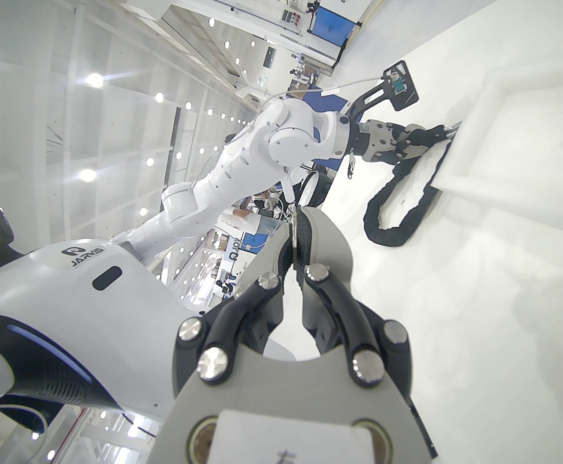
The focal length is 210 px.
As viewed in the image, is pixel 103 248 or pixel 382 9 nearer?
pixel 103 248

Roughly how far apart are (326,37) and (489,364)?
6.208 meters

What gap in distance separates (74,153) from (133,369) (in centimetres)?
403.9

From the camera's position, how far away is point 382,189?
0.451 metres

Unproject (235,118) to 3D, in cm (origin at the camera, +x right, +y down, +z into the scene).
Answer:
(-146.0, -315.4, 647.6)

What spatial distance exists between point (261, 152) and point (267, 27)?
18.109 feet

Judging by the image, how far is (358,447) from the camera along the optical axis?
0.132ft

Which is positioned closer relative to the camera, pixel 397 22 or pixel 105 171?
pixel 397 22

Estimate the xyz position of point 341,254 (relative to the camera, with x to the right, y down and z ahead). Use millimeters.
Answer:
(28, 16, 99)

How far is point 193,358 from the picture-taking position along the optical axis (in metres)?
0.062

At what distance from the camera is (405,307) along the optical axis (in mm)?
301

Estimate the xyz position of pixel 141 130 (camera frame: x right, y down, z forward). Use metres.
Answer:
(-2.732, -1.731, 3.929)

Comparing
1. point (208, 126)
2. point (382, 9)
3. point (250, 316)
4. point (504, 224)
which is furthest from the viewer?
point (208, 126)

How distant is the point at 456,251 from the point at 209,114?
21.677ft

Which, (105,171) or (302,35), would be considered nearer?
(105,171)

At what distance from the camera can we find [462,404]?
0.188 meters

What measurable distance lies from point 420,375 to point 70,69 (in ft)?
13.933

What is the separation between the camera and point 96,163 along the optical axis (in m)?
3.289

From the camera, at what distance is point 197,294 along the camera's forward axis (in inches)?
211.42

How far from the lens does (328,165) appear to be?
130.7 centimetres

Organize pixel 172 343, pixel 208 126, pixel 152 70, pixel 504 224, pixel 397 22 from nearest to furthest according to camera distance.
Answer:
pixel 504 224 → pixel 172 343 → pixel 397 22 → pixel 152 70 → pixel 208 126

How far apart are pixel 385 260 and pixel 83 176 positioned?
4.405m

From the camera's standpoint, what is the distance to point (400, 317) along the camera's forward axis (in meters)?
0.301
